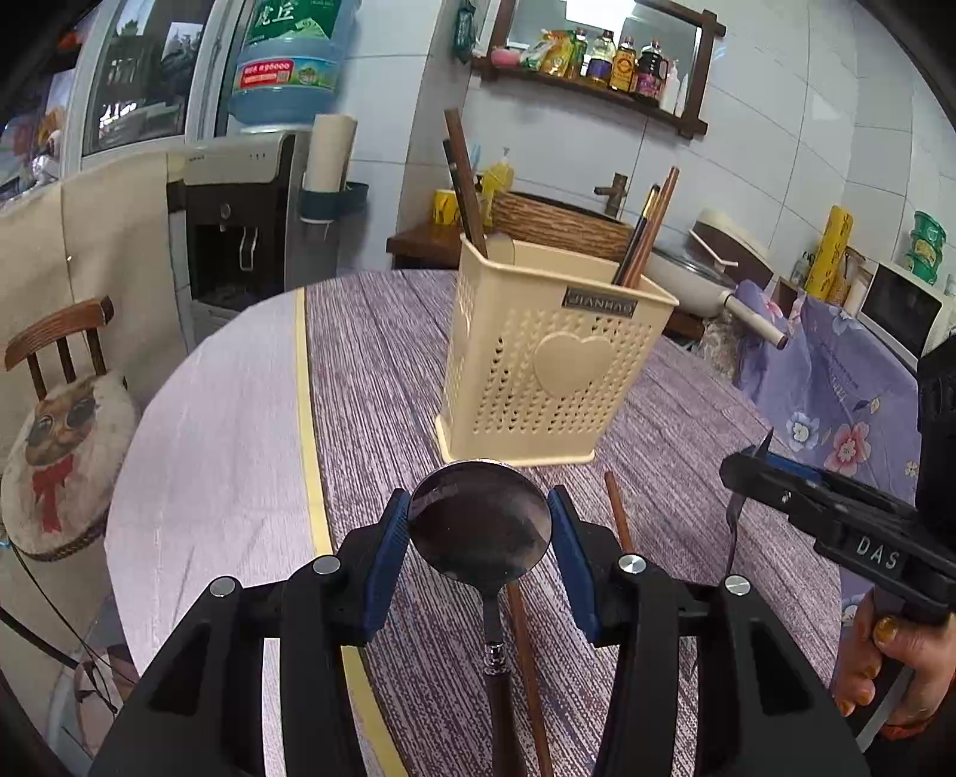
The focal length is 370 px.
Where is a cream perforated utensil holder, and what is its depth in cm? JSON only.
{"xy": [549, 346], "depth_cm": 21.3}
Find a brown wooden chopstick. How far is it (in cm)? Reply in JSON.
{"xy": [519, 618], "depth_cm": 18.3}
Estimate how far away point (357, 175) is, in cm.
75.6
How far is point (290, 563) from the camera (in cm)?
17.8
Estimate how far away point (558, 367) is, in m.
0.226
